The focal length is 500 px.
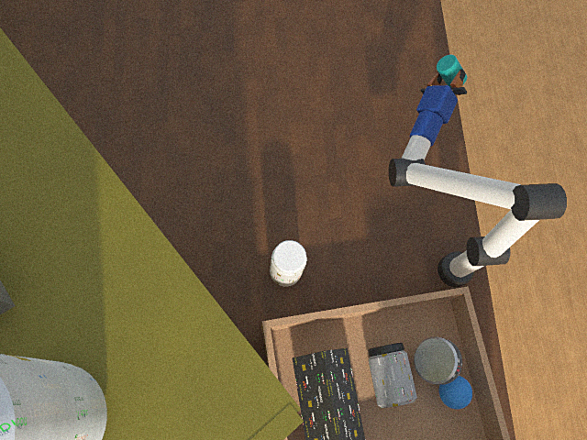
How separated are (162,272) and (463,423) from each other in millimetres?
809

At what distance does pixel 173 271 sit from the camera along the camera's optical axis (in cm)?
35.1

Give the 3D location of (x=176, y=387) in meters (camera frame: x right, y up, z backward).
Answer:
(-0.075, -0.108, -0.328)

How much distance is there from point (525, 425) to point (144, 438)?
5.878 ft

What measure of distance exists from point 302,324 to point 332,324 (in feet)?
0.204

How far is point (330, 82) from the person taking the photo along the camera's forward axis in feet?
3.835

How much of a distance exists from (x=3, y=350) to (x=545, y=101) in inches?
92.24

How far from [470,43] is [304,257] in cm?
177.8

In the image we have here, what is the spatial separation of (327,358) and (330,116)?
1.788ft

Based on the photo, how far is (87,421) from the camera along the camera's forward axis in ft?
0.910

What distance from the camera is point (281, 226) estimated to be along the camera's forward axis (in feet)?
3.443

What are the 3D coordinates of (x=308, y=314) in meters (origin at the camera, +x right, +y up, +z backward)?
(0.028, -0.174, -0.922)

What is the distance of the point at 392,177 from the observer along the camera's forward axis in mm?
951

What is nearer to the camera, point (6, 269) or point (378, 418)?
point (6, 269)

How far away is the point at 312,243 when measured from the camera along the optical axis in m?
1.043

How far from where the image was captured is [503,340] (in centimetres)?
183.4

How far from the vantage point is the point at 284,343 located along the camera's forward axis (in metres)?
0.973

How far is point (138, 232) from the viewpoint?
1.174 ft

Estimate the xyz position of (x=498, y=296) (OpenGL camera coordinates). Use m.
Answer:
(0.778, -0.291, -1.886)
